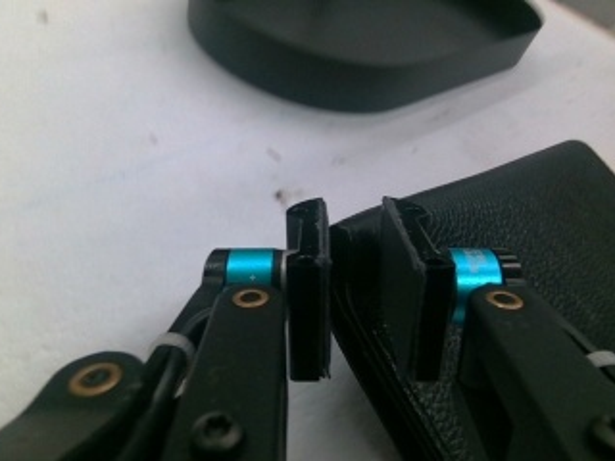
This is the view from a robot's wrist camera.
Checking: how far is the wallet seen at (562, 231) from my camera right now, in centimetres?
That's 16.9 cm.
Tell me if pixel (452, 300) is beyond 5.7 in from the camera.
No.
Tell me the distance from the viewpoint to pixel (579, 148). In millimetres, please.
Approximately 210 mm.
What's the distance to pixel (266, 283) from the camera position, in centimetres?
Close to 8.2 cm.
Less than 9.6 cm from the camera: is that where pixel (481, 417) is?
Yes.
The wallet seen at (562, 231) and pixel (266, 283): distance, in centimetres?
About 14.3 cm, straight-line.
